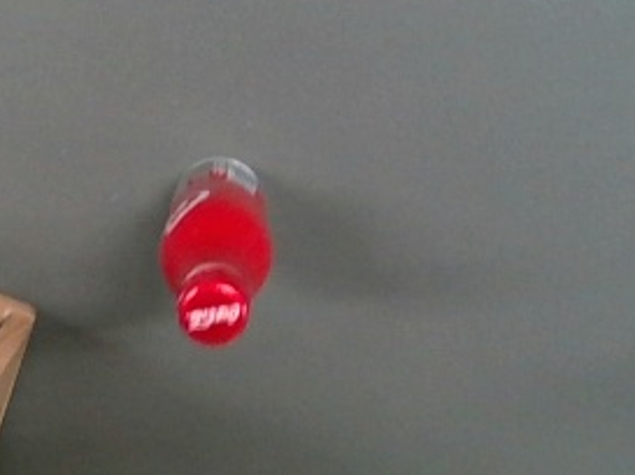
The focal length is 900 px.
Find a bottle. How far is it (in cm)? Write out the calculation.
Location: (215, 240)
Edge pixels: (161, 251), (270, 251)
Size in the image = 270 - 161 = 109 px
True size: about 4.9 cm
Depth = focal length * true size / size in the image = 900 * 4.9 / 109 = 40.5 cm
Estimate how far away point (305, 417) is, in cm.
55.6
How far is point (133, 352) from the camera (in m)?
0.54
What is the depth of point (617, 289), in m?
0.53
